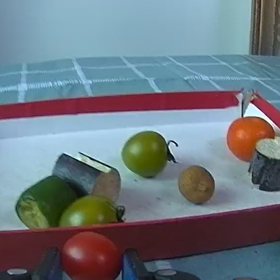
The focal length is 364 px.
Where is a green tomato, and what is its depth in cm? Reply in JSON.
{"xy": [144, 153], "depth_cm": 26.6}
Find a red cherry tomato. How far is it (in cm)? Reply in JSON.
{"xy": [90, 259], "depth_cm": 13.2}
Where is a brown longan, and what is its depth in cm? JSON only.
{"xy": [196, 184], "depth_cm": 23.7}
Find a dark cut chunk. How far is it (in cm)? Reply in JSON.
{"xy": [272, 163], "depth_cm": 24.4}
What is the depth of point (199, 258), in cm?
20.1
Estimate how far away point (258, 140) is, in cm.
28.0
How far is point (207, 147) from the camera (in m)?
0.318
